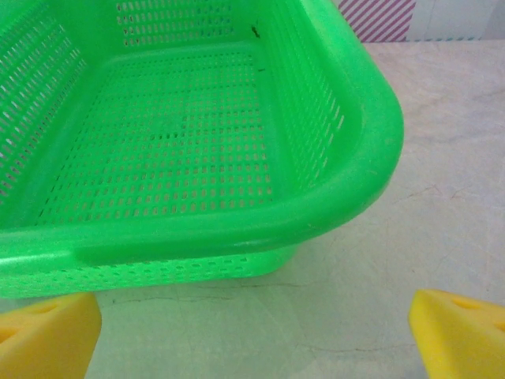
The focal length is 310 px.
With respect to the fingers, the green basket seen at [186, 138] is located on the left.
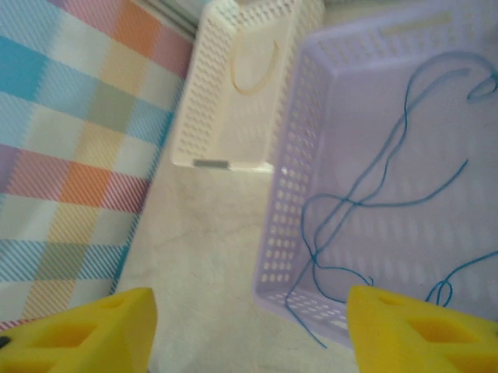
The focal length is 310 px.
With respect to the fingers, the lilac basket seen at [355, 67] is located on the right.
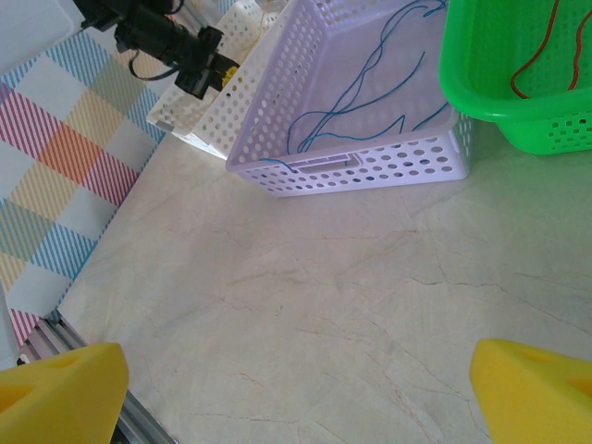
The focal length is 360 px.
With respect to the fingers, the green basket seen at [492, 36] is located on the right.
